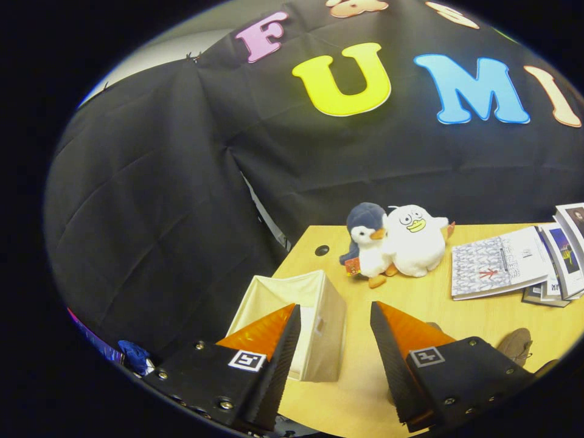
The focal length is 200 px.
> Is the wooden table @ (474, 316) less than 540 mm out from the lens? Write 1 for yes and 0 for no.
1
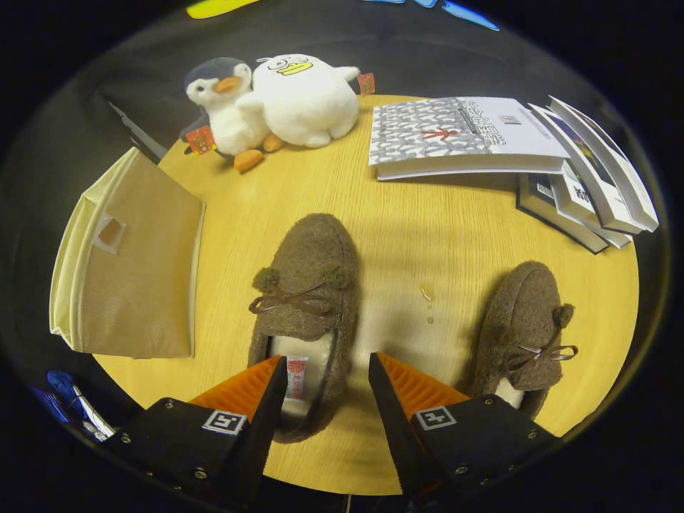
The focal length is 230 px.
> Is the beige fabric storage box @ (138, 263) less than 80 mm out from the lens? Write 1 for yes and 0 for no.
0
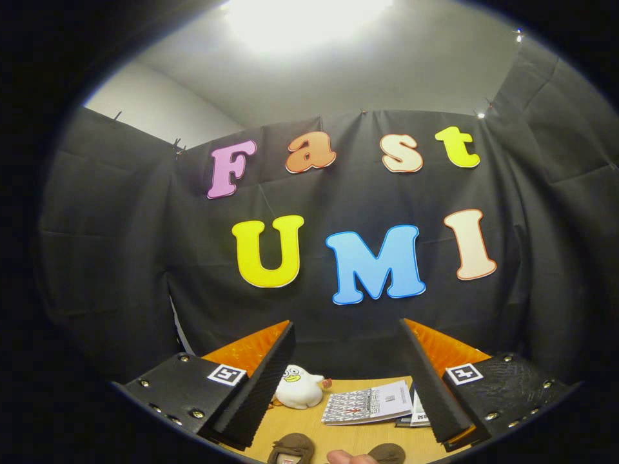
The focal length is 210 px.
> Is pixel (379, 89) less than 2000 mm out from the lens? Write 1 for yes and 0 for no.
1
